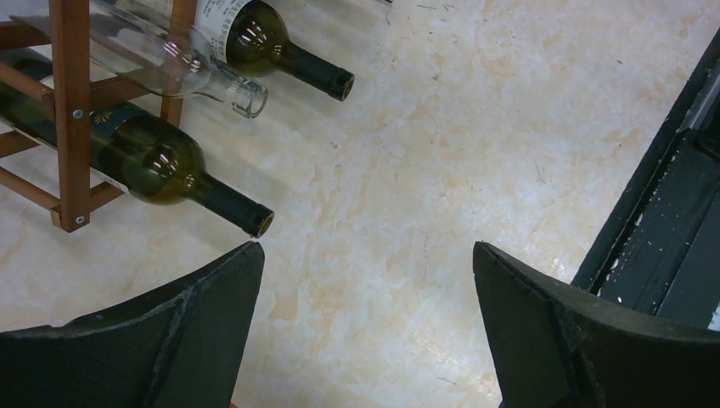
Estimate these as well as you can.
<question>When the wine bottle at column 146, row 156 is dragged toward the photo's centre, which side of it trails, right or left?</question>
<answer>Left</answer>
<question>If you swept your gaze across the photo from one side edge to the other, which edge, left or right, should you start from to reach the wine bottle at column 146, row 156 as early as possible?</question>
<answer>Left</answer>
